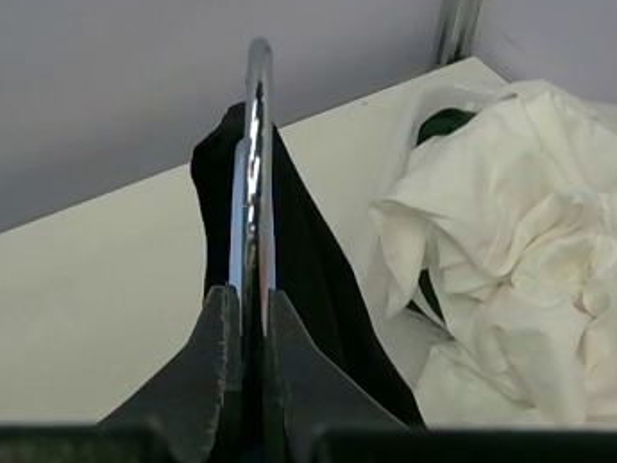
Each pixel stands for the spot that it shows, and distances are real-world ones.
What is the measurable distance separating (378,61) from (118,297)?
0.409 metres

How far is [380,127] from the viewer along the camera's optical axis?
0.731 meters

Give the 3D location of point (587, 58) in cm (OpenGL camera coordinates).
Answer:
(26.7, 16.7, -68.6)

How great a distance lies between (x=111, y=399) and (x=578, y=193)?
0.374 m

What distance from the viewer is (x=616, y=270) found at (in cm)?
47.7

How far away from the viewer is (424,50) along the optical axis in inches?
32.79

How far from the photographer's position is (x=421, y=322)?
1.852 ft

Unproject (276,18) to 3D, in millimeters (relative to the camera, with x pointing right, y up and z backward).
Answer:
(-32, 209, -681)

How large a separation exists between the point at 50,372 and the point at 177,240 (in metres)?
0.159

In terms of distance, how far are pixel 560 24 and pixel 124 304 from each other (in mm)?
495

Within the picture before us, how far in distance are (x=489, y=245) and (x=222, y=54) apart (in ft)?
1.088

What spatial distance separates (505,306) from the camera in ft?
1.615

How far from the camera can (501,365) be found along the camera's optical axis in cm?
49.5

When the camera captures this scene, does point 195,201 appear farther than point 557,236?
Yes

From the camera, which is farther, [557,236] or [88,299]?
[88,299]

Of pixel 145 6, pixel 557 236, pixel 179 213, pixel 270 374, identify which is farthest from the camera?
pixel 179 213

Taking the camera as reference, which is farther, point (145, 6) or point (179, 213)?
point (179, 213)

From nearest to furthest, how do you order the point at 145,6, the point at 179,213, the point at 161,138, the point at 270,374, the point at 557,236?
the point at 270,374 < the point at 557,236 < the point at 145,6 < the point at 179,213 < the point at 161,138

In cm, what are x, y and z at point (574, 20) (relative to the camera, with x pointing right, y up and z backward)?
(25.4, 20.2, -68.1)

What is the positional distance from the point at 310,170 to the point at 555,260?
0.264 metres

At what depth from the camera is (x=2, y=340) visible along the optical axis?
54.9cm

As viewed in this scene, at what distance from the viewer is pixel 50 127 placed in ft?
2.065

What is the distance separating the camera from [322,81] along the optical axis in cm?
77.8
